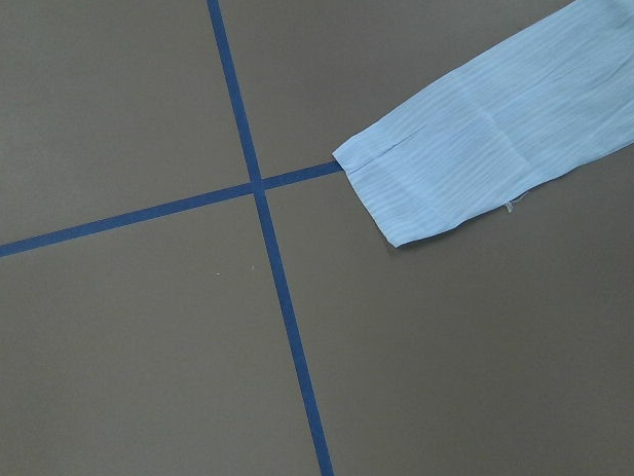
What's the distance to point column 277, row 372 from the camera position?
15.7 inches
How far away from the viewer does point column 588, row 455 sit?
15.2 inches
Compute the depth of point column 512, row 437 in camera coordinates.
15.4 inches
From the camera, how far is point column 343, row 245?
16.0 inches
